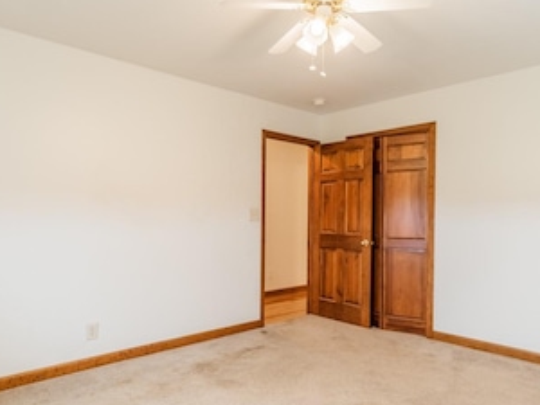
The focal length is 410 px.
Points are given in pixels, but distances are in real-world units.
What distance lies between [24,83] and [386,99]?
3.52 meters

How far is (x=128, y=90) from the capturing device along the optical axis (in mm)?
3625

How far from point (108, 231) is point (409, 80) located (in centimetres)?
311

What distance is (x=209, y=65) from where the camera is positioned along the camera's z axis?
3660 millimetres

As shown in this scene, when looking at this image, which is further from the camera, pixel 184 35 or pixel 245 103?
pixel 245 103

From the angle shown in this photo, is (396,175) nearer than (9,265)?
No

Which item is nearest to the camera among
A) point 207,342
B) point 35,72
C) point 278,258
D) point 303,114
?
point 35,72

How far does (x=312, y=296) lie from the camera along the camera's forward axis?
5250mm

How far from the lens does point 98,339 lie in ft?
10.9

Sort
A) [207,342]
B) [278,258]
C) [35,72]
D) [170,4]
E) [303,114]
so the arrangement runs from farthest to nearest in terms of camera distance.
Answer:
[278,258], [303,114], [207,342], [35,72], [170,4]

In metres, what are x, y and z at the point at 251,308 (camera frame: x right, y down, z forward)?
(-0.22, 1.21, 4.52)

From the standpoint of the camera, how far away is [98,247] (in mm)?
3400

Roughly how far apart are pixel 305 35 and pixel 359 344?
2.95 metres

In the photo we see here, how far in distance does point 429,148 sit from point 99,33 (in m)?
3.22

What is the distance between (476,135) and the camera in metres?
4.02

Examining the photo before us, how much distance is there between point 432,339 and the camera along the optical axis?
413 centimetres

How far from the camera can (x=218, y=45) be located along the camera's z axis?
10.5 ft

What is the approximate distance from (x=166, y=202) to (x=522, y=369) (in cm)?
340

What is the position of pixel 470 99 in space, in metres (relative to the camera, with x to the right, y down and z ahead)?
(1.94, -0.98, 4.06)

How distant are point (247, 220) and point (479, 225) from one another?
2344 mm

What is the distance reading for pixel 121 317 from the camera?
349 cm

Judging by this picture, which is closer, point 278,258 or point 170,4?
point 170,4

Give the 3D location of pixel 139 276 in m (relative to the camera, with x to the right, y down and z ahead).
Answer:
(-1.18, 0.68, 3.64)
